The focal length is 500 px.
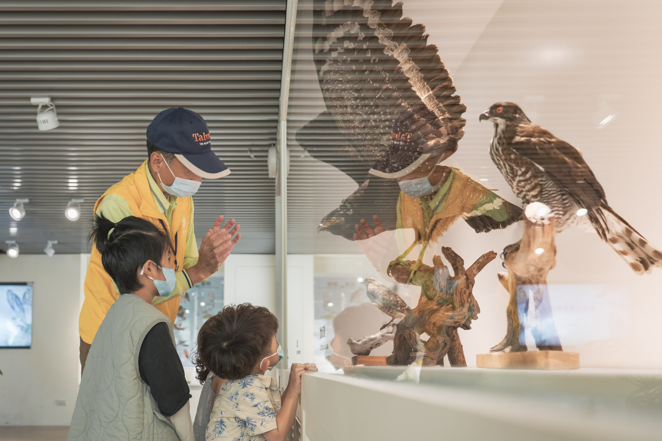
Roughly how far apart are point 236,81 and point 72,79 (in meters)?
0.84

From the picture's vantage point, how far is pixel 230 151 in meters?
3.64

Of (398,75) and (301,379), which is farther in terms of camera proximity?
(301,379)

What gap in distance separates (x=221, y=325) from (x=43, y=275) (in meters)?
7.47

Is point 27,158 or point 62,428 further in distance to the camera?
point 62,428

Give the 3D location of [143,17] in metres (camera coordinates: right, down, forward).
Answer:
(-0.80, -0.87, 2.12)

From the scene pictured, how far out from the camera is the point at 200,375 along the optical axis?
1.35 m

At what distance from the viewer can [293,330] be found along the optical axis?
1.73 metres

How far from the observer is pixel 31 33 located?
2176 mm

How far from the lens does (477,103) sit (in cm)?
23

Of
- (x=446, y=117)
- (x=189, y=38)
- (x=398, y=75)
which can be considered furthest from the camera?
(x=189, y=38)

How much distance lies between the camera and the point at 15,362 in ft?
24.0

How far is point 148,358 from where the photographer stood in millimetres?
992

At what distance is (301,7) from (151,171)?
2.05 feet

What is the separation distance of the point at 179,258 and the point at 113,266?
0.37 metres

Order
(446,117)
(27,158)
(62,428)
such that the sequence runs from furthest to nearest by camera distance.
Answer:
(62,428), (27,158), (446,117)

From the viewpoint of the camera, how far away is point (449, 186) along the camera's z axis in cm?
31

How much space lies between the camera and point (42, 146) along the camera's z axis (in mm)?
3416

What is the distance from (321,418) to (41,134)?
10.7 ft

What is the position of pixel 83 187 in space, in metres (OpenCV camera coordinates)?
(-2.14, -0.28, 4.30)

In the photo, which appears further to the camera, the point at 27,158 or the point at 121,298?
the point at 27,158

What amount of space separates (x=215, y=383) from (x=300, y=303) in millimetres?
316

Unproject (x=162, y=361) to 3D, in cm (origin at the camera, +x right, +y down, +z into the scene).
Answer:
(-34, 28, 100)
